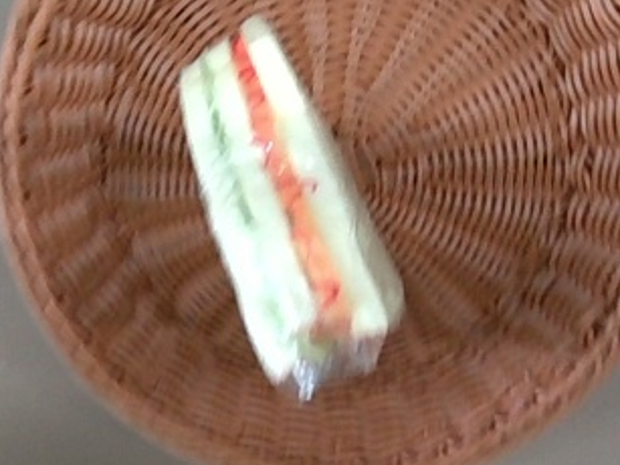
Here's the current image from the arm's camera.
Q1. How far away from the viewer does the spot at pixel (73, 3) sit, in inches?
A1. About 12.7 inches.

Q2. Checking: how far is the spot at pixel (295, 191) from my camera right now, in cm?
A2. About 29.4 centimetres.

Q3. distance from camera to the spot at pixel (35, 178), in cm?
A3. About 34.6 centimetres.

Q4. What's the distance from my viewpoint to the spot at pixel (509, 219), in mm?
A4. About 373 millimetres.

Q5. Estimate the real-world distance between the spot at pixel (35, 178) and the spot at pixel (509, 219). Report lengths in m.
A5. About 0.218 metres.

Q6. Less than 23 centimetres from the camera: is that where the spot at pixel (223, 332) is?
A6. No.

